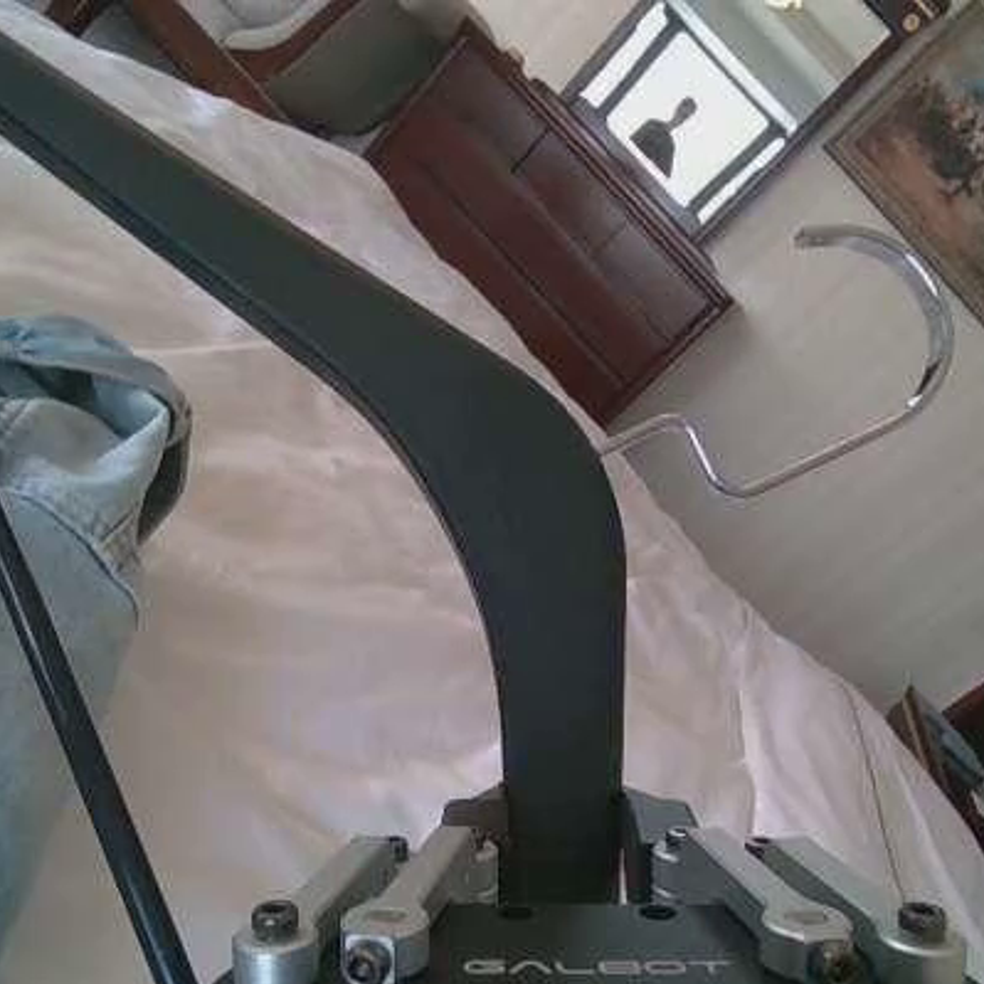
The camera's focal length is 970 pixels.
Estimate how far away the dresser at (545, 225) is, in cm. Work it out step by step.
Actual size: about 114.6 cm
Opposite edges: (420, 90), (672, 361)
Size in the image = sqrt((672 - 420)^2 + (361 - 90)^2) = 370 px
Depth = focal length * actual size / size in the image = 970 * 114.6 / 370 = 300.4 cm
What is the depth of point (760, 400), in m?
3.476
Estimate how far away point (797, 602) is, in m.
3.646
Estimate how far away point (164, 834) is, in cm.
42.2
